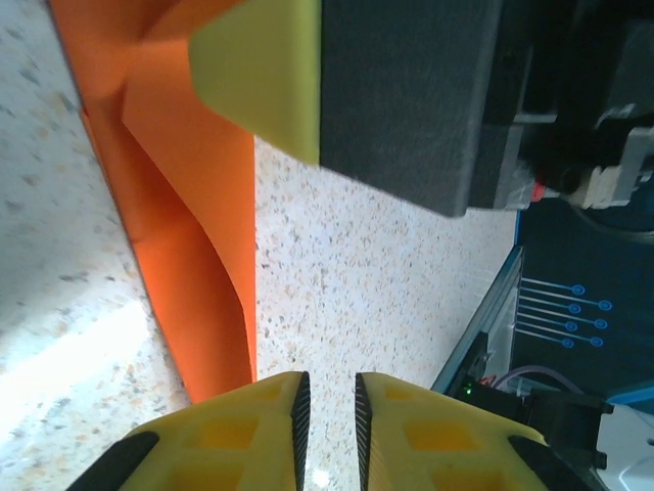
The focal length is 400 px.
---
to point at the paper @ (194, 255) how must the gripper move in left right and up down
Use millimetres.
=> 46 mm left and 10 mm up
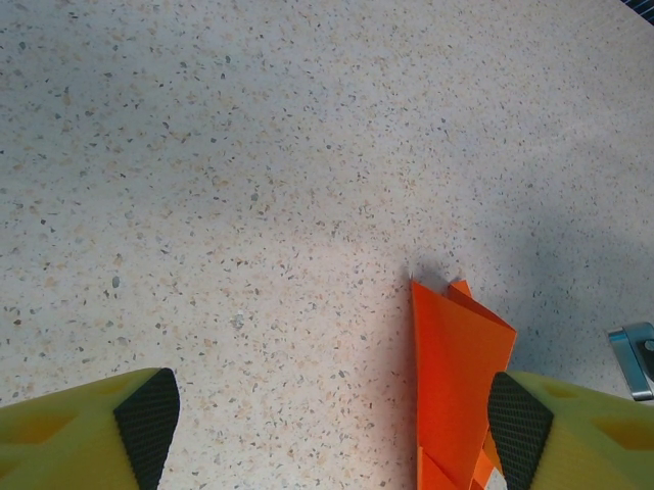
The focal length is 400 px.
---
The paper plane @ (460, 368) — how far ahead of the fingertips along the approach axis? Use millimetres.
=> 110 mm
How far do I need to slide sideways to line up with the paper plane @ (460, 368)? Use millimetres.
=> 76 mm right
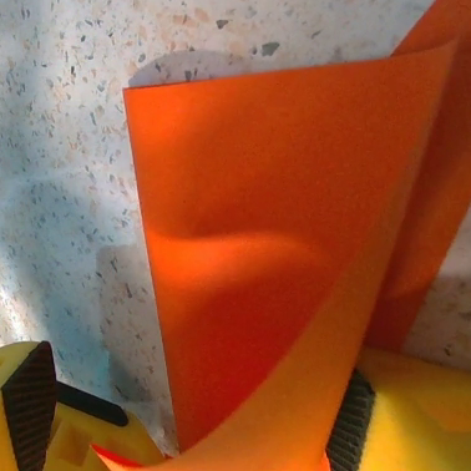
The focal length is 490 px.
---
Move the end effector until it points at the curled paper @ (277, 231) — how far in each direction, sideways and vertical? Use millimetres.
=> 17 mm right and 24 mm up
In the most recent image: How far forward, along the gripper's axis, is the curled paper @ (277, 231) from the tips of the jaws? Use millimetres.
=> 9 mm
